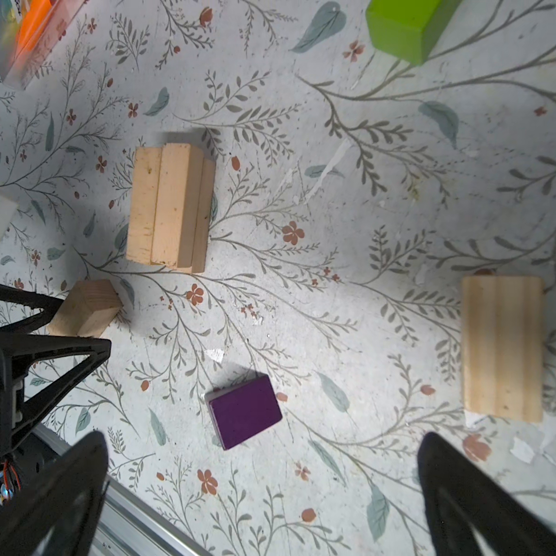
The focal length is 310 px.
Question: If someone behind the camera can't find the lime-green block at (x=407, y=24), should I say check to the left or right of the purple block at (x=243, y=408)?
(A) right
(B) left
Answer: A

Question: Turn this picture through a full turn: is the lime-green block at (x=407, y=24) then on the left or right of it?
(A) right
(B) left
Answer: A

